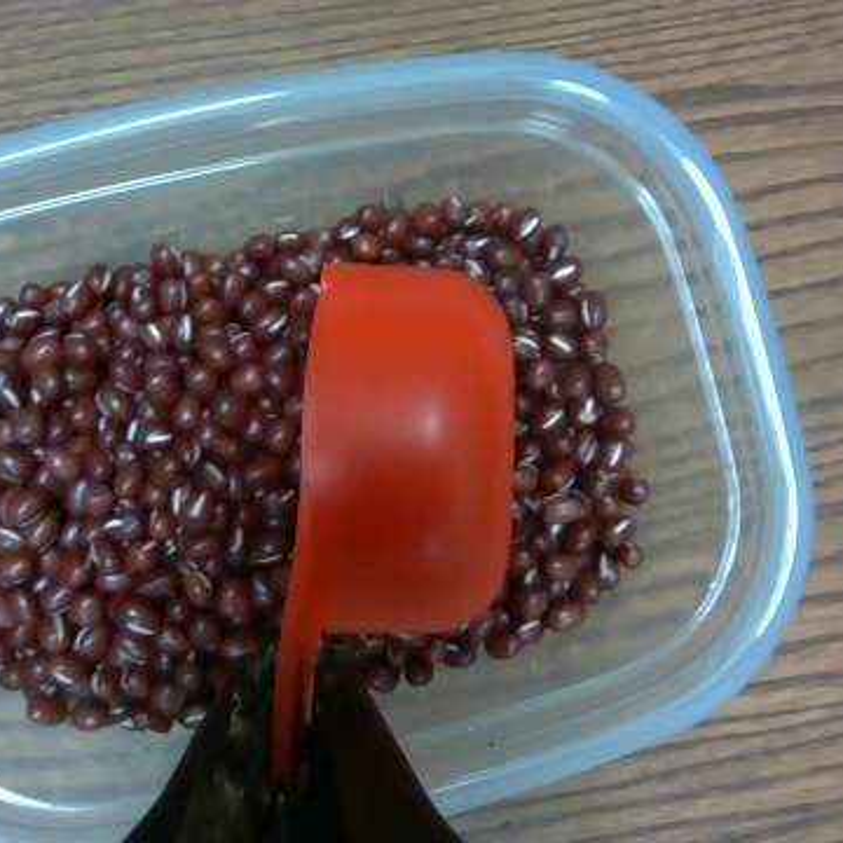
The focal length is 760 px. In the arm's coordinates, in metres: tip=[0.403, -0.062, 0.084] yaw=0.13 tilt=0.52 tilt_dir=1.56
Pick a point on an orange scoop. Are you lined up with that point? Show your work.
Orange scoop: at (408, 406)
Going straight down, the gripper lands at: (283, 593)
Gap right in the picture ≈ 0.012 m
Gap up in the picture ≈ 0.037 m
Picture right, in the arm's axes = (cos(yaw), sin(yaw)) = (cos(0.13), sin(0.13)) = (0.992, 0.130)
Picture up, in the arm's axes = (-sin(yaw), cos(yaw)) = (-0.130, 0.992)
Move = gap right × picture right + gap up × picture up = 0.012 × (0.992, 0.130) + 0.037 × (-0.130, 0.992) = (0.007, 0.038) m
Target = tip + move = (0.403, -0.062) + (0.007, 0.038) = (0.410, -0.024) m
Distance to move = √(0.007² + 0.038²) = 0.039 m
Lined up (within 0.02 m)? 0.039 ≥ 0.02, so no
